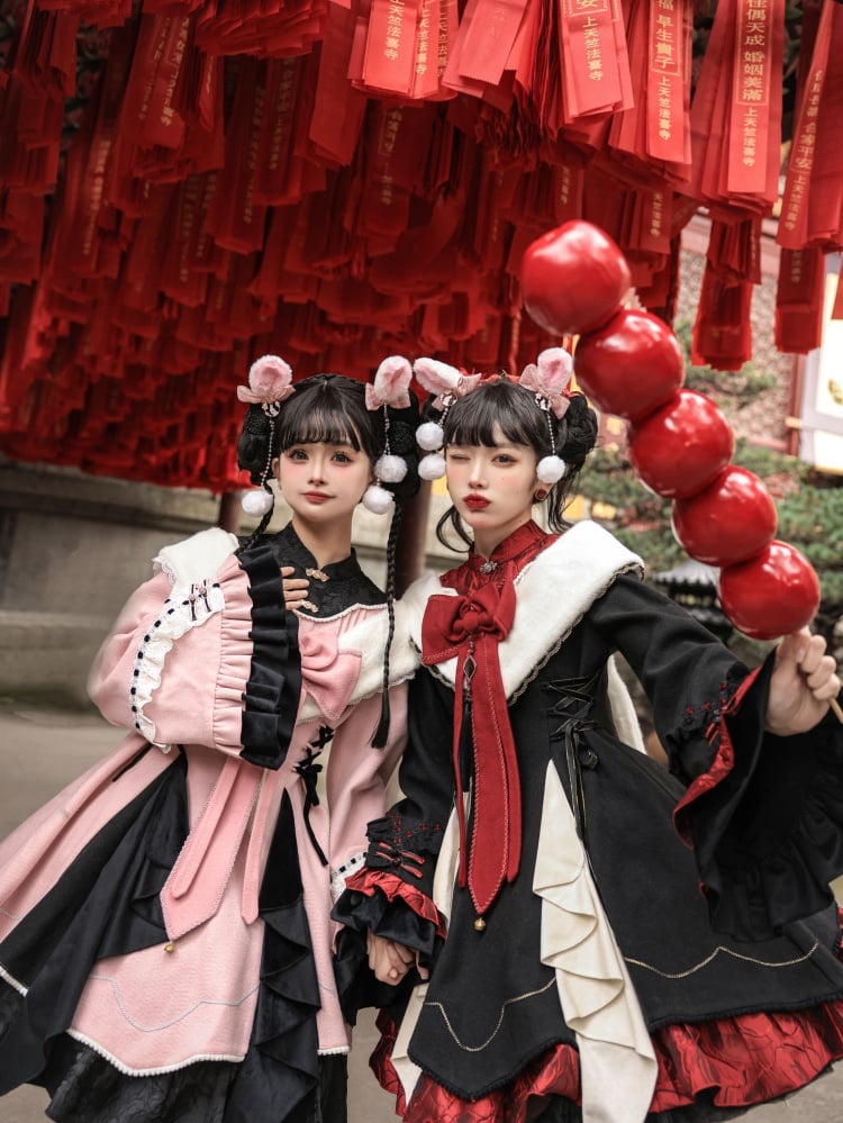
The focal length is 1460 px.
Q: how long is the ruffled sleeve cuff near (257, 661)
I need it in cm.
A: About 30 cm.
Q: Planning a pinch grasp: is the ruffled sleeve cuff near (257, 661) narrower than the 20 cm finger gap?
A: Yes.
Q: For a 4.6 cm opening, is the white pom pom hair accessory near (270, 401) narrow enough?
A: No.
Q: Roughly how long would you say the red bow tie near (489, 732) is? I need it in cm.
A: About 43 cm.
Q: How much distance lies between the white pom pom hair accessory near (270, 401) and the red bow tie near (489, 732), point to point? I need it in cm.
A: About 63 cm.
